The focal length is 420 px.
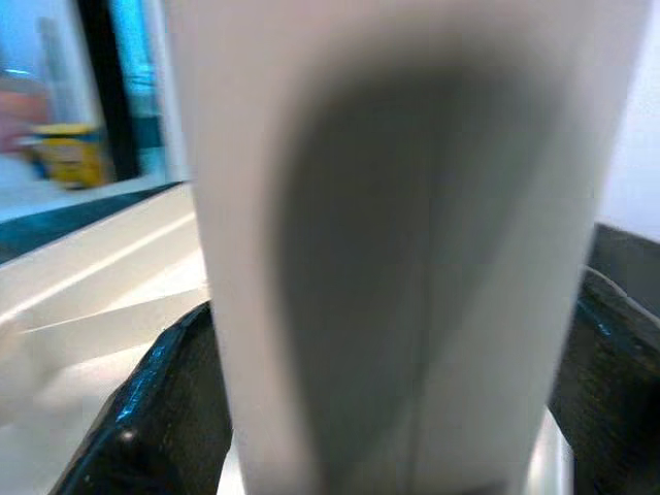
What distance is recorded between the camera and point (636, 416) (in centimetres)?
6.0

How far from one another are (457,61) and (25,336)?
0.28 metres

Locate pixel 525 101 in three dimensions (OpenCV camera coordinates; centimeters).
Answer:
(2.0, -1.4, 4.1)

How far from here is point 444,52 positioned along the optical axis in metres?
0.04

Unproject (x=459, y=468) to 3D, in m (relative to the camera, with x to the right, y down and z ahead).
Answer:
(0.019, 0.033, 0.060)

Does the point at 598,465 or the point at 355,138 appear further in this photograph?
the point at 598,465

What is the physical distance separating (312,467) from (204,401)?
2.2 cm

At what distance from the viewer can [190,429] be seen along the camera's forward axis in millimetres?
66

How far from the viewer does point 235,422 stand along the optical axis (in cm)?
6.6

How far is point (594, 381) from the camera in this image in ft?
0.22

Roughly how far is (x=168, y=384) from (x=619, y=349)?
6.8 cm

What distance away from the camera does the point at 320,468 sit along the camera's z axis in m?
0.06

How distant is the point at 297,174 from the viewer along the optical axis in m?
0.04

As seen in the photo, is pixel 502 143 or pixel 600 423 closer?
pixel 502 143

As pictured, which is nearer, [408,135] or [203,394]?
[408,135]

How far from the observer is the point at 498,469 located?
6.4 cm

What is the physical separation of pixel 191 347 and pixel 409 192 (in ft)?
0.15

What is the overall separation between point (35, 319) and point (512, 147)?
0.944ft

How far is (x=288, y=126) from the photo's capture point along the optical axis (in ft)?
0.14

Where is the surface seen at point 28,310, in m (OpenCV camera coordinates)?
(-0.181, 0.041, 0.248)
